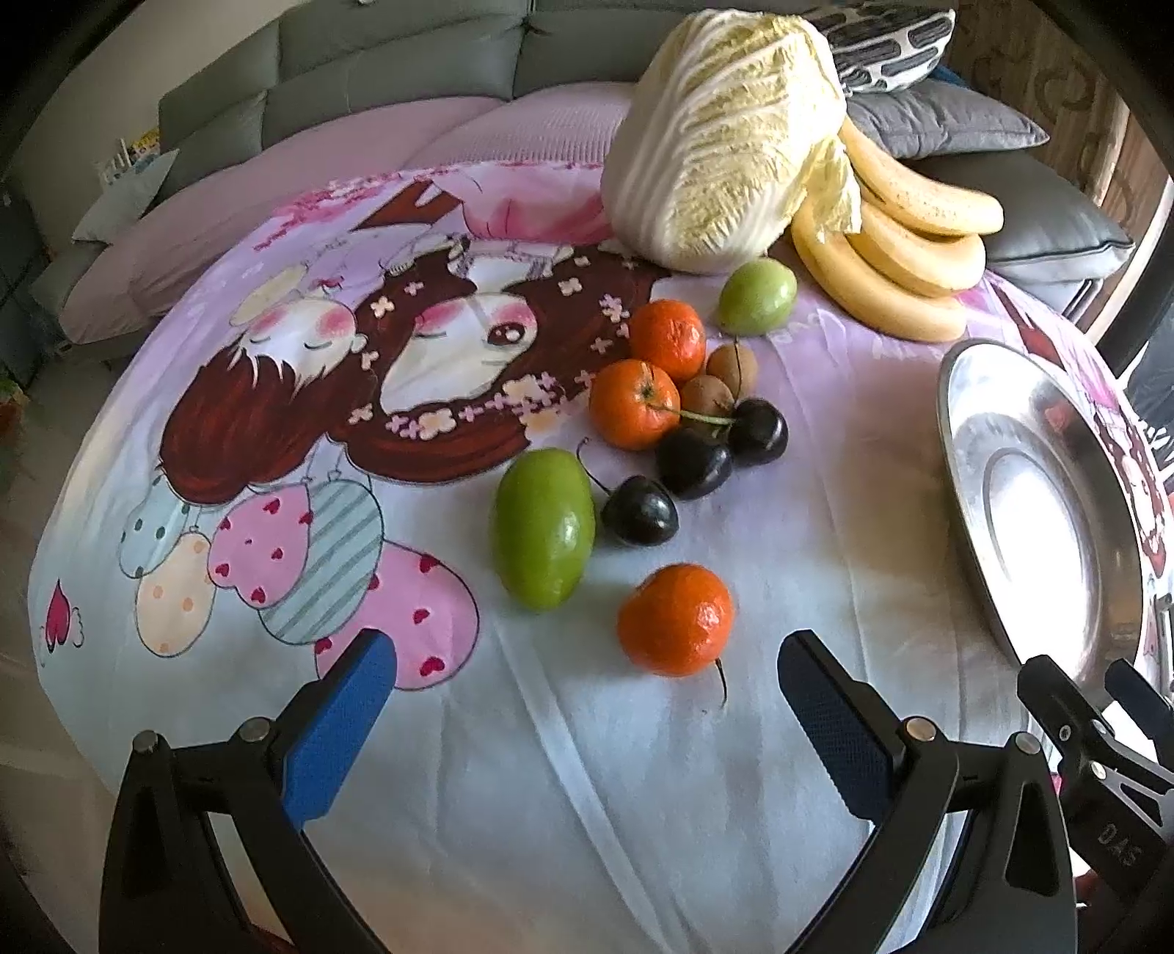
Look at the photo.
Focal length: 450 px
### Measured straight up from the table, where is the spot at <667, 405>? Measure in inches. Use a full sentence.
The spot at <667, 405> is 0.6 inches above the table.

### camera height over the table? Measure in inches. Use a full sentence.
The camera is 6.0 inches above the table.

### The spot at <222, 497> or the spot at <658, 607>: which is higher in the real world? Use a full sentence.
The one that's higher is the spot at <658, 607>.

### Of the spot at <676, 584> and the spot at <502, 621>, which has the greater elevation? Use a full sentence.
Of the spot at <676, 584> and the spot at <502, 621>, the spot at <676, 584> is higher.

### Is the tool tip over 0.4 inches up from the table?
yes

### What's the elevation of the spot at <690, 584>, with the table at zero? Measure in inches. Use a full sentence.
Measured up from the table, the spot at <690, 584> is at 1.0 inches.

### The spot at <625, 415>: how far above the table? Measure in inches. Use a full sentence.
Measured up from the table, the spot at <625, 415> is at 0.6 inches.

